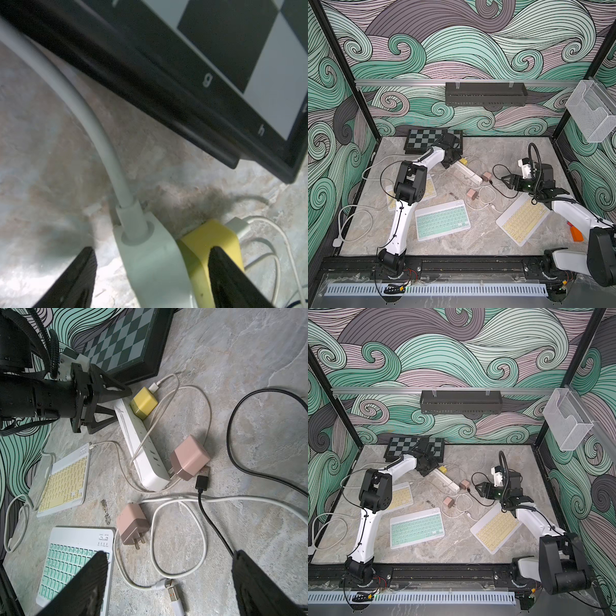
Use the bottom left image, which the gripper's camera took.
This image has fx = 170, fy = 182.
[INFO] fingertip plane to the pink charger at (190, 456) (meters): 0.140
[INFO] the white power strip at (145, 449) along-axis offset from fingertips (meters): 0.179
[INFO] gripper lateral delta to the white power strip at (145, 449) (meters; positive means right): -0.034
